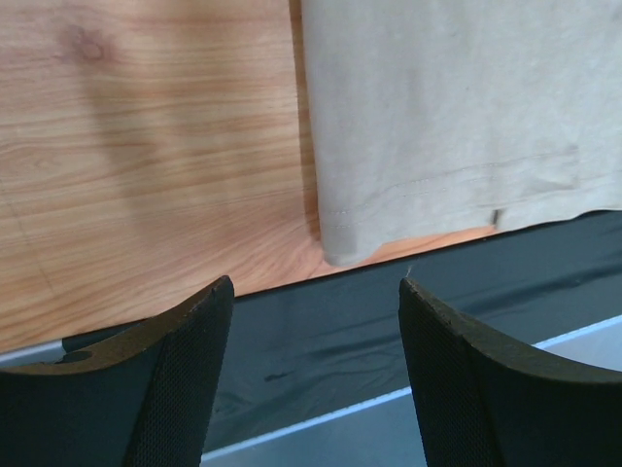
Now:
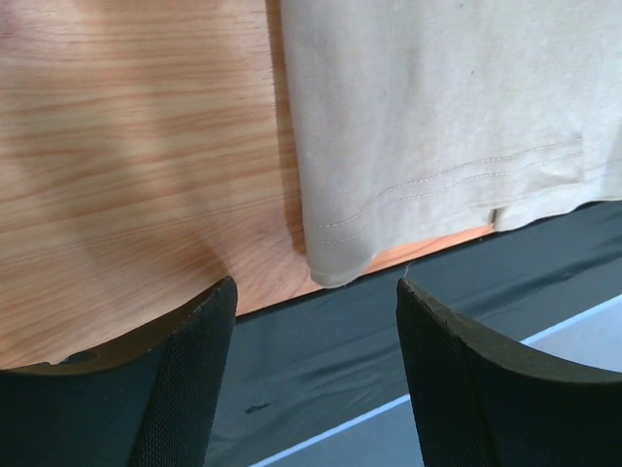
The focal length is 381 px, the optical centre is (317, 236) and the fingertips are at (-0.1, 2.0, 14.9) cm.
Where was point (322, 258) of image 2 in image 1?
[333, 241]
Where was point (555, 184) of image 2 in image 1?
[551, 189]
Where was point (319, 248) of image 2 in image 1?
[330, 232]
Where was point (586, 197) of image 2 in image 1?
[589, 205]
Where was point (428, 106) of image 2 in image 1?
[427, 117]
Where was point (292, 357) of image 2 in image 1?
[307, 333]
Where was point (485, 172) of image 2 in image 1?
[483, 176]
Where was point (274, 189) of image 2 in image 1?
[295, 182]
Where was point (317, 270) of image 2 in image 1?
[329, 252]
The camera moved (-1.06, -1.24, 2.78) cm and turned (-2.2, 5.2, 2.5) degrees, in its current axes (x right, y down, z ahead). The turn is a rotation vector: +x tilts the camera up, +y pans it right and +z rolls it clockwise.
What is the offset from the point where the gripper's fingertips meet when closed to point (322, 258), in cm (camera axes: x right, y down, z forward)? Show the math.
In image 1: (333, 241)
Lens distortion: small
Corrected for the turn = (333, 241) rotated by (2.2, -5.2, -2.5) degrees = (298, 226)
Parallax in y = 226 - 258 = -32 px
Pixels from centre = 226 - 236 = -10 px
Depth = (focal length * move down - pixels from centre * move ahead) / parallax = (381 * (-1.24) - (-10) * 2.78) / (-32) = (-472.44 - (-27.8)) / (-32) = -444.64 / (-32) = 13.9 cm
Right of the camera = (x - centre x) * depth / focal length = (322 - 317) * 13.9 / 381 = 0.2 cm
Down from the camera = (y - centre y) * depth / focal length = (258 - 236) * 13.9 / 381 = 0.8 cm
From the fingertips = (right, down, depth) - fingertips = (0.2, 0.8, 13.9) - (-0.1, 2.0, 14.9) = (0.3, -1.2, -1.0) cm
Between the fingers? maybe
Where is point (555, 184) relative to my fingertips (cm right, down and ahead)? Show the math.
In image 1: (551, 189)
Lens distortion: small
Corrected for the turn = (551, 189) rotated by (2.2, -5.2, -2.5) degrees = (505, 168)
Parallax in x = 505 - 555 = -50 px
Pixels from centre = 505 - 317 = 188 px
Depth = (focal length * move right - pixels from centre * move ahead) / parallax = (381 * (-1.06) - 188 * 2.78) / (-50) = (-403.86 - 522.64) / (-50) = -926.5 / (-50) = 18.5 cm
Right of the camera ~ 11.7 cm
Down from the camera ~ -2.6 cm
From the fingertips = (right, down, depth) - fingertips = (11.7, -2.6, 18.5) - (-0.1, 2.0, 14.9) = (11.8, -4.6, 3.6) cm
Between the fingers? no
